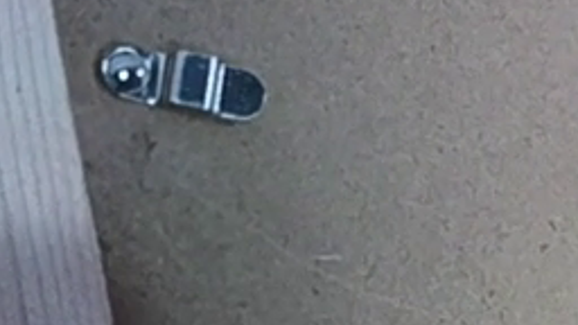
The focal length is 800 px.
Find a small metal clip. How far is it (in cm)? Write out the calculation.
Pixel: (195, 82)
Edge pixels: (100, 64), (264, 97)
Apparent span = √((264 - 100)² + (97 - 64)²) = 167 px
Physical span ≈ 2.6 cm
Depth = focal length · physical span / apparent span = 800 · 2.6 / 167 = 12.5 cm
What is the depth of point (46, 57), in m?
0.100
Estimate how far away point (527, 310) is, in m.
0.131
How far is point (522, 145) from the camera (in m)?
0.138
